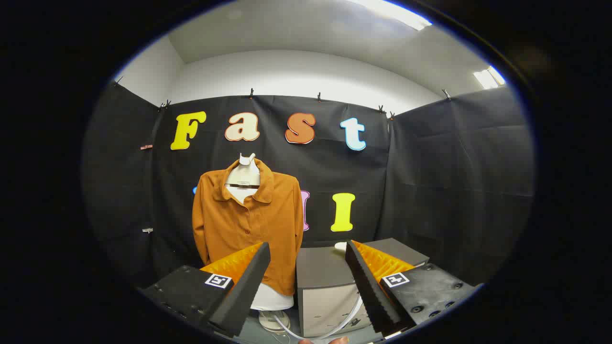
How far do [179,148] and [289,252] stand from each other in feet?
3.506

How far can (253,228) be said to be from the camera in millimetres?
535

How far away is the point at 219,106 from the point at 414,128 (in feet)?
4.992

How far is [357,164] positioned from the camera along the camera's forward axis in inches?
44.47

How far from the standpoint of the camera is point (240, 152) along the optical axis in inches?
36.87

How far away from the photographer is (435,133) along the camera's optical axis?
812 millimetres

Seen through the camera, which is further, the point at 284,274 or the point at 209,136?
the point at 209,136

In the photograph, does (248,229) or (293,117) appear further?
(293,117)

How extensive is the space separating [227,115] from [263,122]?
0.923 feet

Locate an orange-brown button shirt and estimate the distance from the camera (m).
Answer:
(248, 224), 0.533 m

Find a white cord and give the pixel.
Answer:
[353, 313]

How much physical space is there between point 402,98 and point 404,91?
210 mm

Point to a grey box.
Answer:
[325, 287]

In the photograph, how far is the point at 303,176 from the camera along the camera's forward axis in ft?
3.402

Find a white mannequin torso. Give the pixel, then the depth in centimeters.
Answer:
[244, 178], 56.5 centimeters

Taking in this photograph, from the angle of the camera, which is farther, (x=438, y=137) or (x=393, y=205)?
(x=393, y=205)

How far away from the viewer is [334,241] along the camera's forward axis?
108.4 centimetres

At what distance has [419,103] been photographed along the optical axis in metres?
1.476

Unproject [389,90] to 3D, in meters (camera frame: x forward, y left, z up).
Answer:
(1.347, -0.914, 1.164)

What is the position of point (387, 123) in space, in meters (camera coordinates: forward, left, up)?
(1.219, -0.707, 0.573)

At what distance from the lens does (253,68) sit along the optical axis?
101.0 cm
